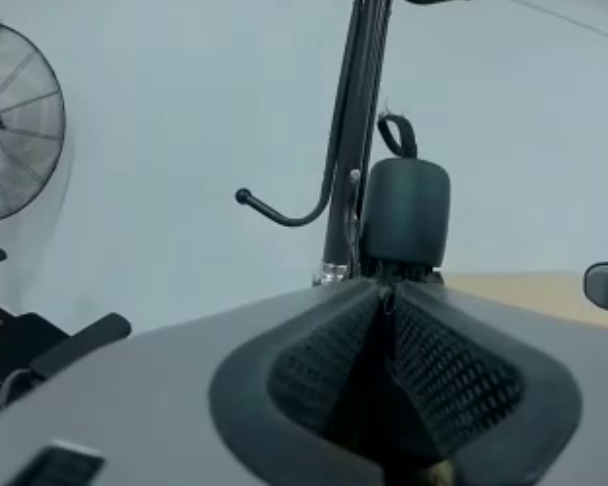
**Question:** Quick one: the coat stand at column 361, row 32 or pixel column 228, row 6, which is farther out from the camera?
**Answer:** Pixel column 228, row 6.

**Question:** Guess how far pixel column 213, row 180 is from the lens. Use cm.
**Answer:** 123.6 cm.

**Question:** 52 cm: is pixel column 314, row 145 farther than that from the camera? Write 1 for yes and 0 for no.
**Answer:** 1

